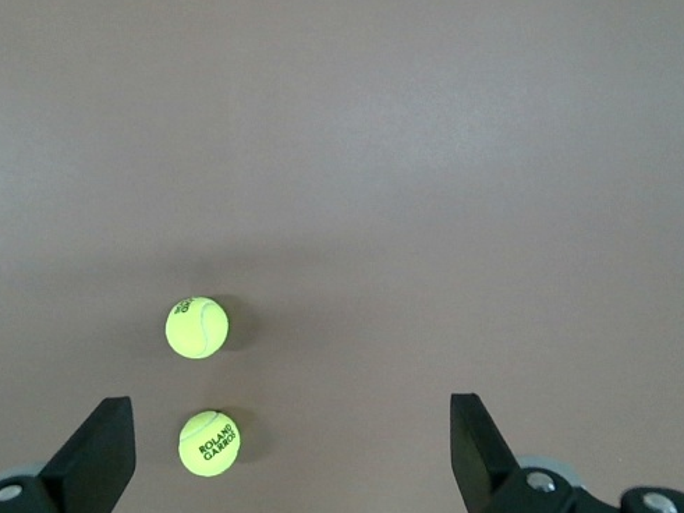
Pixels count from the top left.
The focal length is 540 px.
Prompt: How wide do my fingers need to spread to hold the yellow-green tennis ball at pixel <195, 321>? Tell me briefly.
Response: Around 2.6 inches across.

Prompt: Tell me the distance between the camera and the yellow-green tennis ball at pixel <195, 321>. Tell me briefly.
Response: Depth: 22.6 inches.

